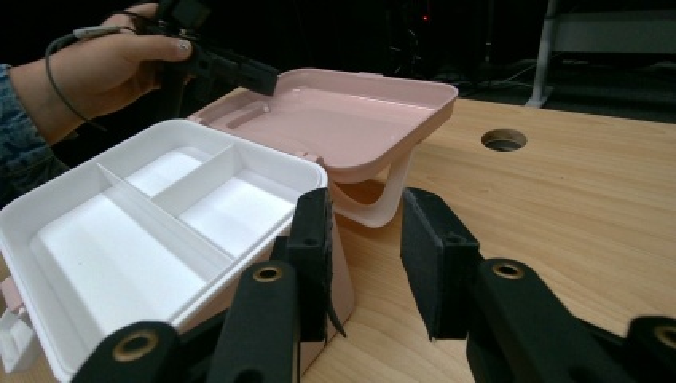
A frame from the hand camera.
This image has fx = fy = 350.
[request] From where this photo was taken, how far away is pixel (x=165, y=291), in centimeters?
[reply] 19.9
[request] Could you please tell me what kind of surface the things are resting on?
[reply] They are resting on a light wooden tabletop with a round hole in it.
[request] Work out how far pixel (x=300, y=214) is from the camera's viewpoint. Use centimeters.
[reply] 8.9
[request] Depth comparison between the lid at (x=351, y=112) and pixel (x=576, y=83): which is farther?
[reply] pixel (x=576, y=83)
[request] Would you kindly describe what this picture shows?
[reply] A black gripper is in front of an open pink box with a white divided tray on a wooden table, while a person's hand holds a black device behind it.
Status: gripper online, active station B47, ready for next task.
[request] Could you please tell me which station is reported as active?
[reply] Station B47
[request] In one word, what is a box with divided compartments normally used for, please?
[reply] Storage
